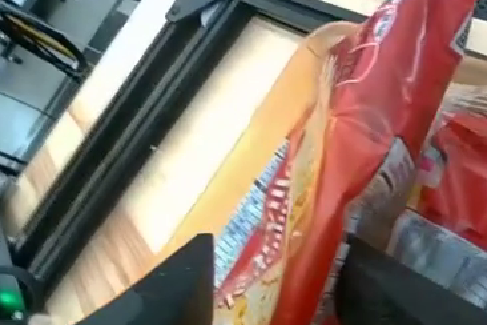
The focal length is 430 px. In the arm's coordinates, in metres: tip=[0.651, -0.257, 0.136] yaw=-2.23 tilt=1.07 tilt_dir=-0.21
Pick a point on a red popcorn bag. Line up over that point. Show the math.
Red popcorn bag: at (342, 165)
Where the gripper would land: (408, 323)
Offset right in the image ≈ 0.026 m, ignoring height (the point only appears left of the landing spot because of the viewpoint)
Offset up in the image ≈ 0.010 m
Image right, in the arm's axes = (cos(yaw), sin(yaw)) = (cos(-2.23), sin(-2.23)) = (-0.612, -0.790)
Image up, in the arm's axes = (-sin(yaw), cos(yaw)) = (0.790, -0.612)
Move = offset right · image right + offset up · image up = 0.026 · (-0.612, -0.790) + 0.010 · (0.790, -0.612) = (-0.008, -0.027) m
New position = tip + move = (0.651, -0.257) + (-0.008, -0.027) = (0.643, -0.284) m
Distance to move = √((-0.008)² + (-0.027)²) = 0.028 m
Lined up already (within 0.02 m)? 0.028 ≥ 0.02, so no
